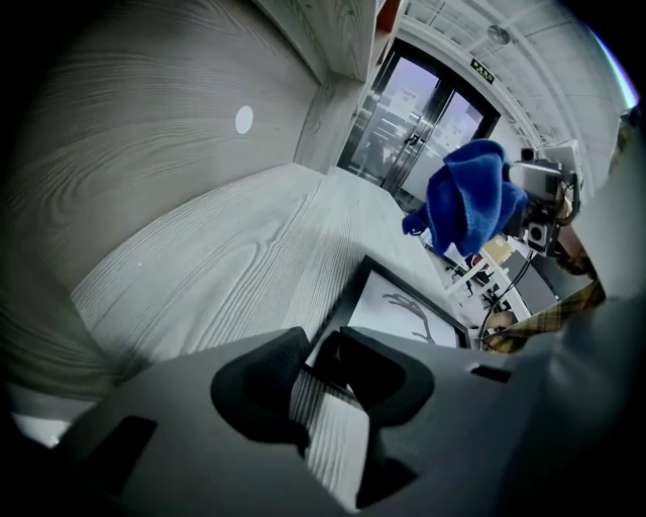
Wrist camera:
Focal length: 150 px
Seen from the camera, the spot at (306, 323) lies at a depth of 11.9 cm.
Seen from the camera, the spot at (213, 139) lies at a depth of 15.7 cm.
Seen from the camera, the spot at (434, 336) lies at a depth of 14.5 cm.
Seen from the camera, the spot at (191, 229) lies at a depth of 13.9 cm.
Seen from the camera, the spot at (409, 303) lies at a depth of 17.1 cm.
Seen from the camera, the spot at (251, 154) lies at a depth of 26.4 cm.
